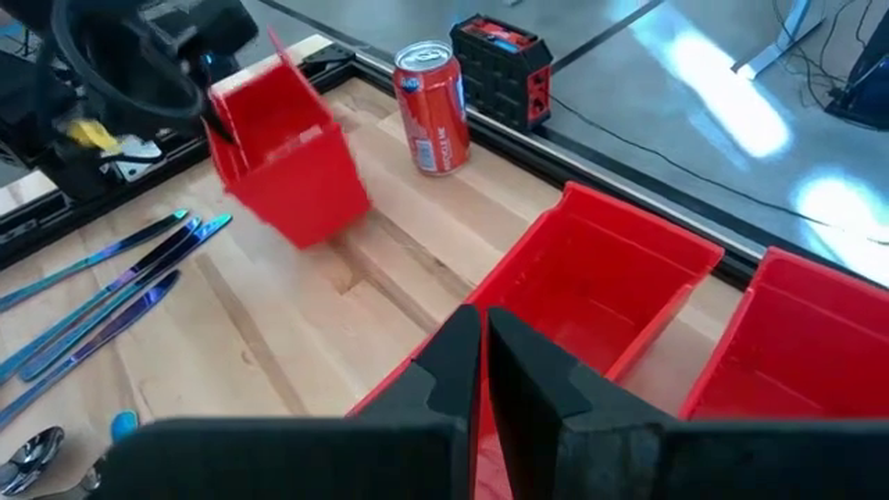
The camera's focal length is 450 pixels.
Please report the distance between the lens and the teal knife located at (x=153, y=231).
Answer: 0.50 m or so.
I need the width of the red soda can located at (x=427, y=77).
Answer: Around 0.06 m across.
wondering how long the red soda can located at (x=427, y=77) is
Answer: About 0.13 m.
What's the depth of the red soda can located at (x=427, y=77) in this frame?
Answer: 0.41 m from the camera.
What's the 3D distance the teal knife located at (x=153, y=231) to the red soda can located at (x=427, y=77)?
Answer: Roughly 0.35 m.
